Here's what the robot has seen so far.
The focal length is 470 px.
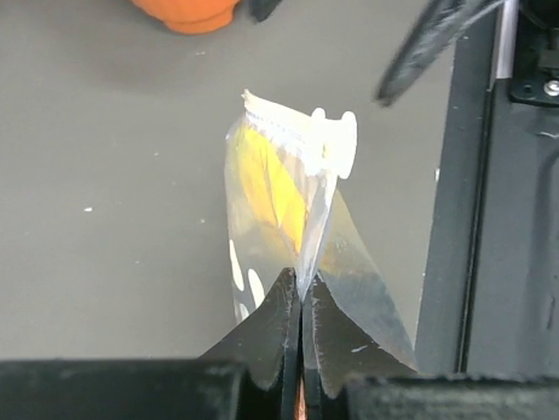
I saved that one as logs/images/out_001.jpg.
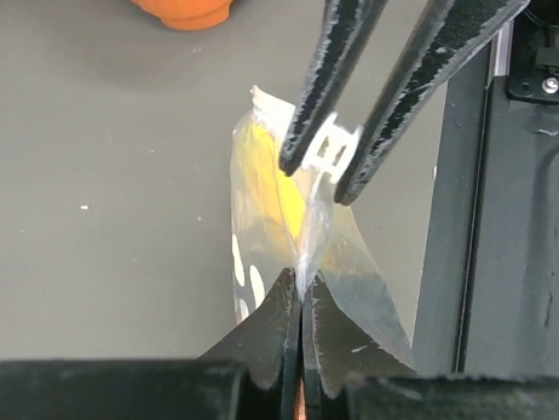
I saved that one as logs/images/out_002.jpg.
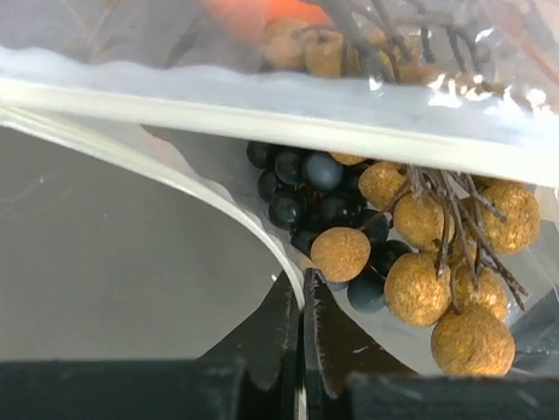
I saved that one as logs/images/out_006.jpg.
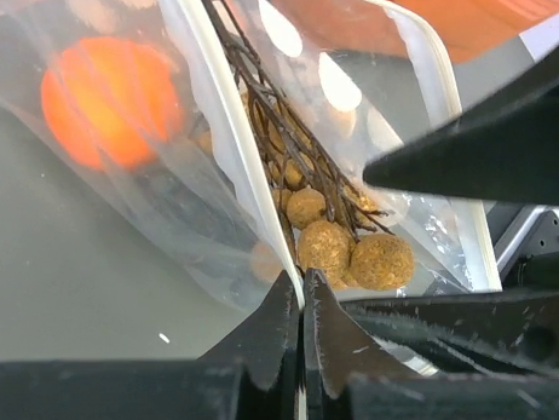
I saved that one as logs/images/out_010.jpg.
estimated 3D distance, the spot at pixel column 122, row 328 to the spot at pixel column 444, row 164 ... 22 cm
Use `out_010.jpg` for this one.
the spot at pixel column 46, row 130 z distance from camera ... 29 cm
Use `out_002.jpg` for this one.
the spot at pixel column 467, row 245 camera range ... 39 cm
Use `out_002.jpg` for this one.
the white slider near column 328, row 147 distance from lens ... 11 cm
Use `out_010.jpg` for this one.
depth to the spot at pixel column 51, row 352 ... 27 cm
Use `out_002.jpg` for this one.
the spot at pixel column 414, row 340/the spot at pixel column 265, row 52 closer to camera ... the spot at pixel column 414, row 340
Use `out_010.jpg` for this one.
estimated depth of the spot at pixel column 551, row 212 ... 51 cm
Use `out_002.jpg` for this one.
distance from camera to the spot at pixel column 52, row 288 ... 41 cm
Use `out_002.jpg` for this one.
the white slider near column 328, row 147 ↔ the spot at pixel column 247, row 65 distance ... 36 cm
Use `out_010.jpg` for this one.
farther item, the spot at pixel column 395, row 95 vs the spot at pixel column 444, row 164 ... the spot at pixel column 395, row 95
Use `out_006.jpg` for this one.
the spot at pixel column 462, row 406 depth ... 3 cm
